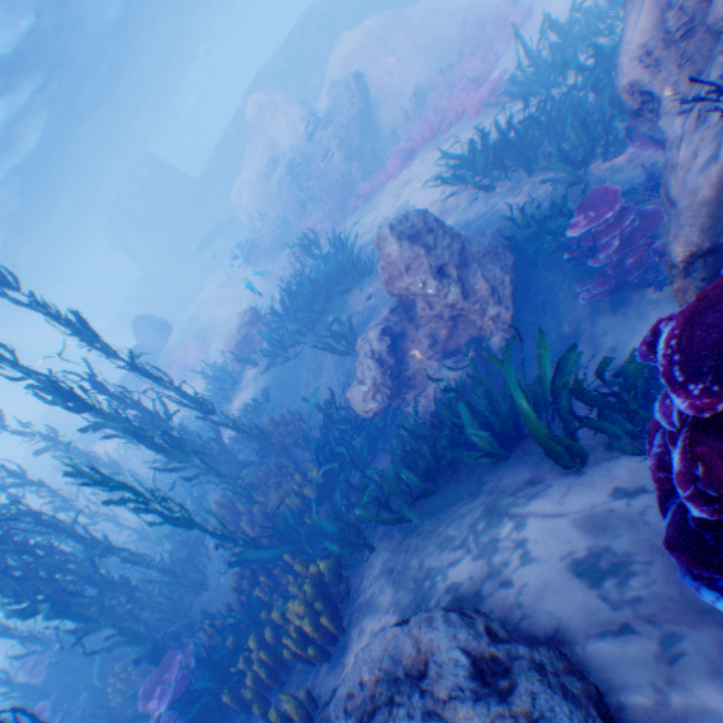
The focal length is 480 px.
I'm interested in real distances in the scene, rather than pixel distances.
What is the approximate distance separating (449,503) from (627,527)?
88.4 inches

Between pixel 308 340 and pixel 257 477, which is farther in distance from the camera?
pixel 308 340

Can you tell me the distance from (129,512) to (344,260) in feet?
44.9

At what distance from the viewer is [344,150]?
1932cm

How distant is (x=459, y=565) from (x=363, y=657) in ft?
4.15

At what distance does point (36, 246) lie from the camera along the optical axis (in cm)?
3522

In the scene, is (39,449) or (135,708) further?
(39,449)

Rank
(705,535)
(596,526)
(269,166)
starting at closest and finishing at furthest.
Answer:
(705,535) < (596,526) < (269,166)

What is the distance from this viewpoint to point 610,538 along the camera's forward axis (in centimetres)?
381

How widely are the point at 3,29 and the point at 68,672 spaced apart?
19.8 meters

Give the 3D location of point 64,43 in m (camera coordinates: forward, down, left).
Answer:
(20.73, -13.20, 12.47)

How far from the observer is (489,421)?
19.7ft

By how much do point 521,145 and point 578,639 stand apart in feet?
29.0

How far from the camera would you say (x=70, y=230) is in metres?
41.3

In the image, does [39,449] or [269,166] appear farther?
[269,166]

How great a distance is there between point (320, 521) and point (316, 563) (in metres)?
0.65

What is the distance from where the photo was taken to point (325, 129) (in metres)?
20.8

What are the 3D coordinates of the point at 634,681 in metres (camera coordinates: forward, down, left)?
(2.77, 1.88, -1.60)

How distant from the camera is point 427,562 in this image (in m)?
5.00

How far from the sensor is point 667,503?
279cm

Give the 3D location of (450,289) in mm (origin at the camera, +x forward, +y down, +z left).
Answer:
(7773, -1101, -1379)

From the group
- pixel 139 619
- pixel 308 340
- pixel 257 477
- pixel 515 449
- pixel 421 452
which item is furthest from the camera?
pixel 308 340

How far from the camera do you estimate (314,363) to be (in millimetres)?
12106
